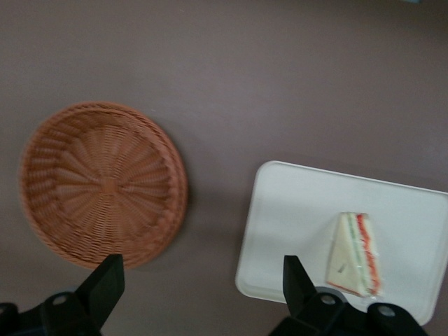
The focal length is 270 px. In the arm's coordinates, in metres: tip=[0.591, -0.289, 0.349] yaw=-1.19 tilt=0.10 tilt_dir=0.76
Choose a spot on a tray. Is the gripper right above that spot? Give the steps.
Tray: at (286, 223)
Spot straight below the gripper: (225, 186)
Error right in the picture ~ 0.114 m
Error up in the picture ~ -0.070 m
Picture right, in the arm's axes = (cos(yaw), sin(yaw)) = (cos(-1.19), sin(-1.19)) = (0.372, -0.928)
Picture up, in the arm's axes = (-sin(yaw), cos(yaw)) = (0.928, 0.372)
Move = error right * picture right + error up * picture up = 0.114 * (0.372, -0.928) + (-0.070) * (0.928, 0.372) = (-0.023, -0.132) m
New position = tip + move = (0.591, -0.289) + (-0.023, -0.132) = (0.568, -0.421) m
Length of the move = sqrt((-0.023)**2 + (-0.132)**2) = 0.134 m
Lined up (within 0.02 m)? 0.134 >= 0.02, so no
